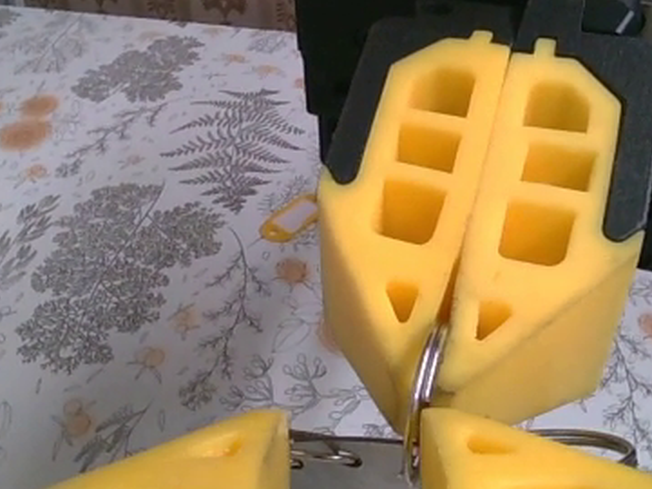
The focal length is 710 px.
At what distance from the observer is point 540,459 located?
7.6 centimetres

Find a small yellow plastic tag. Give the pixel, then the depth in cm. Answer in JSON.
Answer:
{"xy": [281, 223], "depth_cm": 44.4}

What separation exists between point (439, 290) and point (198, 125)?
0.454 meters

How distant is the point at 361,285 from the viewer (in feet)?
0.343

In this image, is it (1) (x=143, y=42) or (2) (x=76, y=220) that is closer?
(2) (x=76, y=220)

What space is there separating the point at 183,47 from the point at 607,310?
0.583 meters

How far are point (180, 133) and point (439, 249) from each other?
44.6 cm

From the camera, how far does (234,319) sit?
38.6 cm

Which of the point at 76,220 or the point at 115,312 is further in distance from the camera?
the point at 76,220

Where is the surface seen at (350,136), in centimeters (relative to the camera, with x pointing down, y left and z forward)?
(-1.8, -0.4, 11.7)

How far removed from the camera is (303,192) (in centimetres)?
46.9

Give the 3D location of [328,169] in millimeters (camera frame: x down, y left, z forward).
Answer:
(-12, 0, 115)

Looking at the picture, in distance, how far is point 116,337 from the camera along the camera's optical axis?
14.85 inches

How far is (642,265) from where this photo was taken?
0.165 m

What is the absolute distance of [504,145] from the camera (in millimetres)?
112

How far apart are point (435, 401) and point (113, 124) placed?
484 mm

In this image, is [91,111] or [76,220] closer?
[76,220]

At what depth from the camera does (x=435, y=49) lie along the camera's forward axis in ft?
0.404
